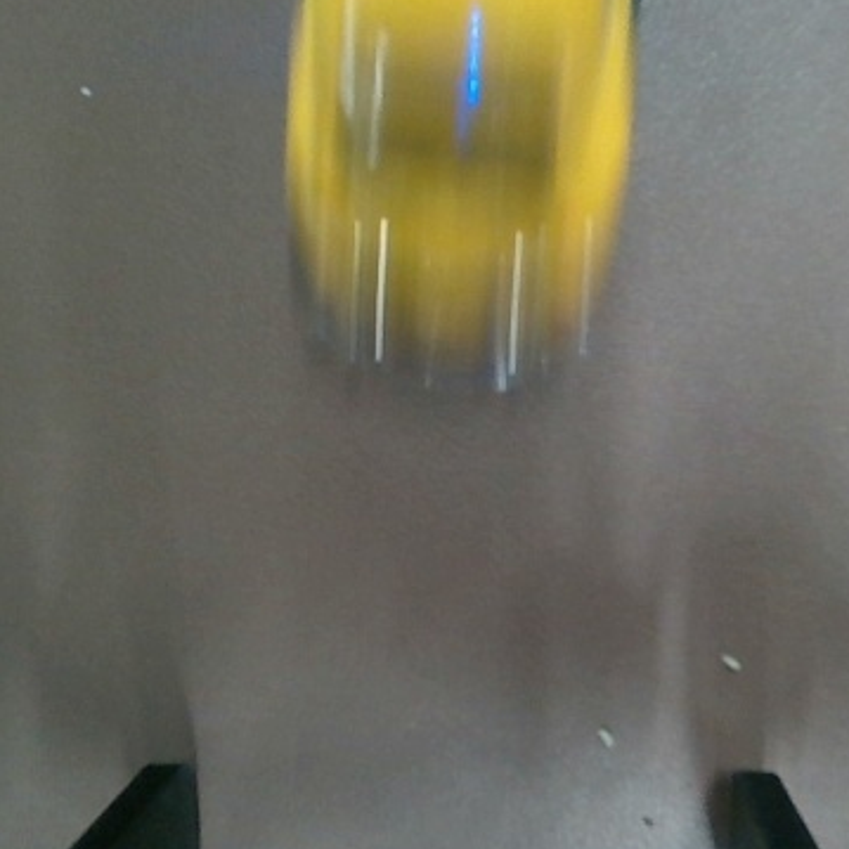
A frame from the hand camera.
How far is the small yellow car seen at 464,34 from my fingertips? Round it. 12 cm
